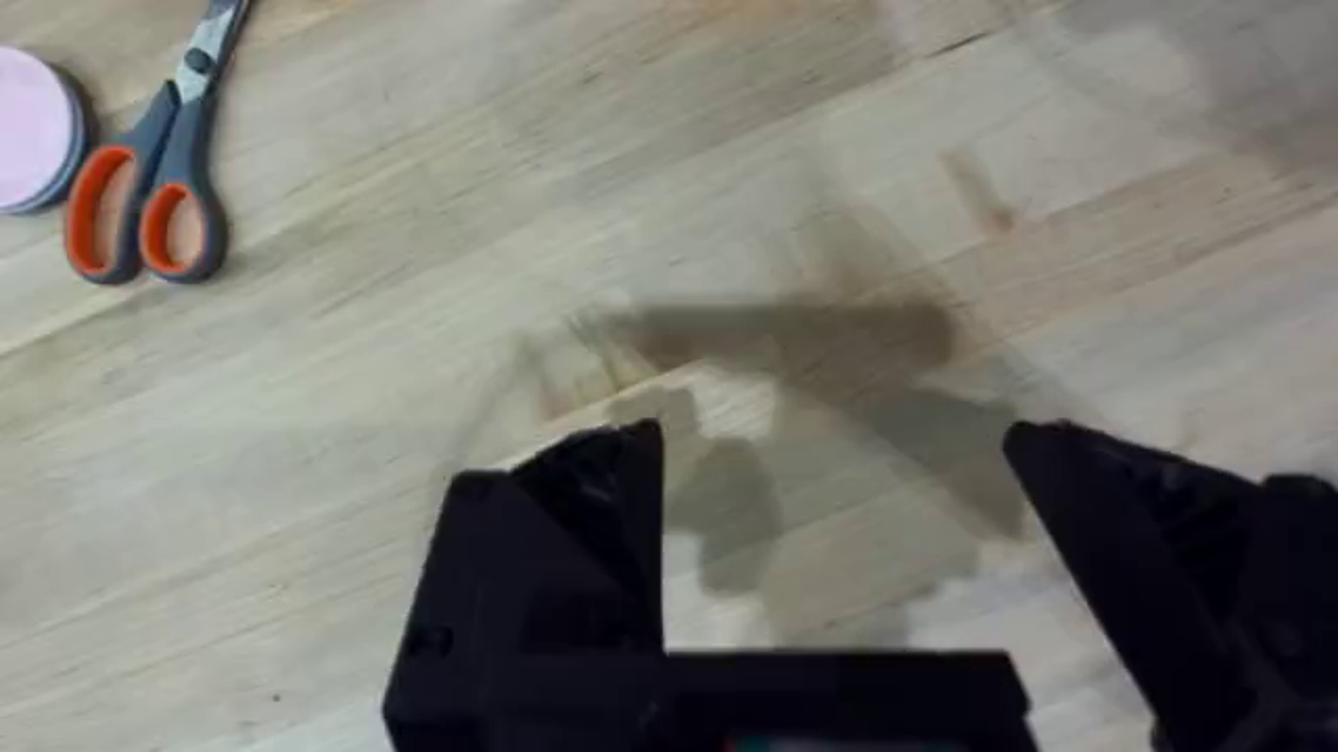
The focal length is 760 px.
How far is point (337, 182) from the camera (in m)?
0.377
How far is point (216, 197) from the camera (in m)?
0.381
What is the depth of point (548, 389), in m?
0.368
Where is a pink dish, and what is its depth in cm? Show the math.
Position in the image: (32, 136)
Endpoints: (49, 63), (49, 205)
Apparent size = 205 − 63 = 142 px
Physical size ≈ 6.8 cm
Depth = focal length × physical size ÷ apparent size = 760 × 6.8 ÷ 142 = 36.4 cm
